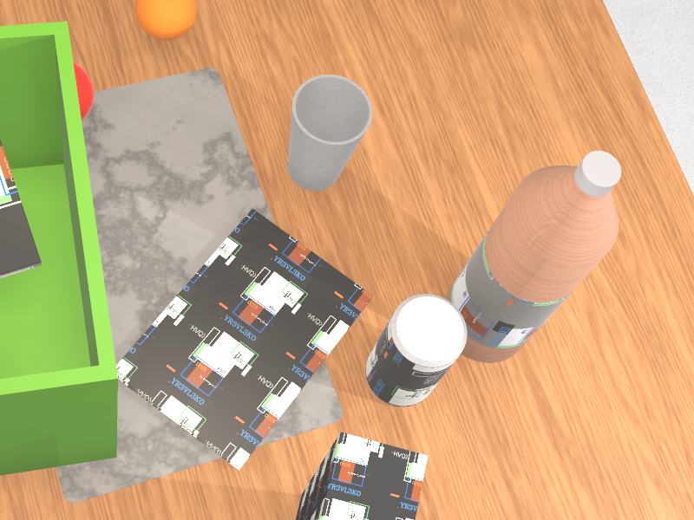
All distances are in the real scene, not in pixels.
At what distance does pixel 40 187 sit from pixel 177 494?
1.041 feet

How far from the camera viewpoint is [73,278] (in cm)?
111.2

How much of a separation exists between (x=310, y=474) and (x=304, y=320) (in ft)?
0.468

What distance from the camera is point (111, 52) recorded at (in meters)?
1.218

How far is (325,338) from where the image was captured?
1125 mm

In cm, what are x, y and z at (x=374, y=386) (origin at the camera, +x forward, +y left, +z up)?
(110.7, -2.5, -11.4)

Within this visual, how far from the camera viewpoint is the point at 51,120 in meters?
1.079

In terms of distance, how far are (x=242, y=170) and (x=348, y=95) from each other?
5.31 inches

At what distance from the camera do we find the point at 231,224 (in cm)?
116.5

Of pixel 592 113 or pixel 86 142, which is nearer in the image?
pixel 86 142

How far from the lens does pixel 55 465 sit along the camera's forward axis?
1.041 m

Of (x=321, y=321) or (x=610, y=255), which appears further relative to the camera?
(x=610, y=255)

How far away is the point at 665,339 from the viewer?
1.198m

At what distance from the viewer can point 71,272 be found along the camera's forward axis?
1.114 metres

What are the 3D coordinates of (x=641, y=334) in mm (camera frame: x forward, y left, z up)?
(1195, -288, -73)

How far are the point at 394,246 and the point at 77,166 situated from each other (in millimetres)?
370

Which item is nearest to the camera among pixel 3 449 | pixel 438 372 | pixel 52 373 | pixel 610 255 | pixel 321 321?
pixel 52 373

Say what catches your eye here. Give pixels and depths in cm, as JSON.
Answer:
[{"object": "book", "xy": [243, 338], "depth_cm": 111.1}, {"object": "cup", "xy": [328, 120], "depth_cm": 117.4}]
